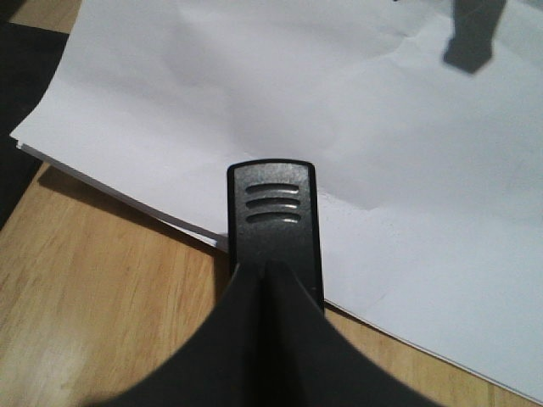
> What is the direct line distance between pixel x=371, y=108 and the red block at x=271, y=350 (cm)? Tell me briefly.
I can't find the red block in this picture.
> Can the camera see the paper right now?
yes
